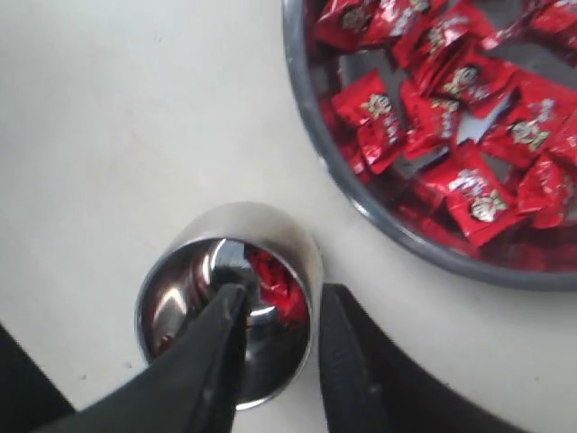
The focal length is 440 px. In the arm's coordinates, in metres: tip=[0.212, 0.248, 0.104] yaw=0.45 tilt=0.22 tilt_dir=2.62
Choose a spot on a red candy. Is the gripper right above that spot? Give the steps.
Red candy: pixel (481, 207)
Where the gripper would land: (299, 260)
Offset right in the image ≈ 0.080 m
Offset up in the image ≈ 0.015 m
Image right, in the arm's axes = (cos(yaw), sin(yaw)) = (cos(0.45), sin(0.45)) = (0.900, 0.435)
Image up, in the arm's axes = (-sin(yaw), cos(yaw)) = (-0.435, 0.900)
Move = offset right · image right + offset up · image up = 0.080 · (0.900, 0.435) + 0.015 · (-0.435, 0.900) = (0.065, 0.048) m
Target = tip + move = (0.212, 0.248) + (0.065, 0.048) = (0.277, 0.296) m
Length of the move = √(0.065² + 0.048²) = 0.081 m
Lined up (within 0.02 m)? 0.081 ≥ 0.02, so no
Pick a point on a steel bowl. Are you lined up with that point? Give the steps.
Steel bowl: pixel (319, 69)
Where the gripper would land: (299, 260)
Offset right in the image ≈ 0.003 m
Offset up in the image ≈ 0.074 m
Image right, in the arm's axes = (cos(yaw), sin(yaw)) = (cos(0.45), sin(0.45)) = (0.900, 0.435)
Image up, in the arm's axes = (-sin(yaw), cos(yaw)) = (-0.435, 0.900)
Move = offset right · image right + offset up · image up = 0.003 · (0.900, 0.435) + 0.074 · (-0.435, 0.900) = (-0.029, 0.068) m
Target = tip + move = (0.212, 0.248) + (-0.029, 0.068) = (0.183, 0.316) m
Length of the move = √((-0.029)² + 0.068²) = 0.074 m
Lined up (within 0.02 m)? 0.074 ≥ 0.02, so no
